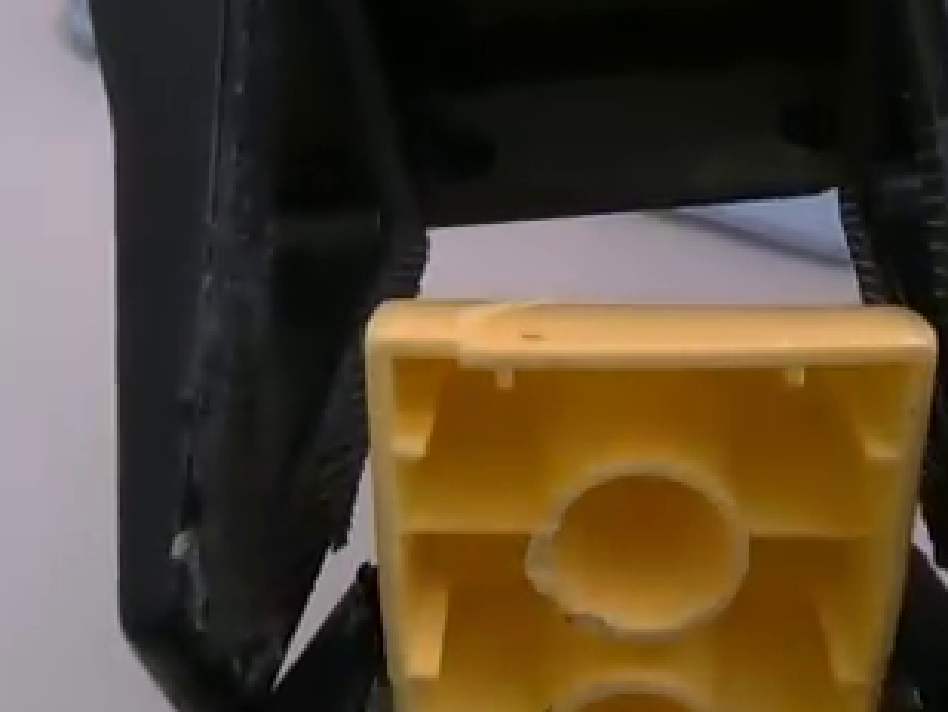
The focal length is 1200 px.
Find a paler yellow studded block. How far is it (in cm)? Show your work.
Pixel: (645, 510)
Opposite edges: (385, 612), (894, 612)
Size in the image = 894 - 385 = 509 px
True size ~ 3.1 cm
Distance = focal length * true size / size in the image = 1200 * 3.1 / 509 = 7.3 cm
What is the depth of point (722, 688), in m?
0.07
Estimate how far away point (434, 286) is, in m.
0.45
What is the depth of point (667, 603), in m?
0.07
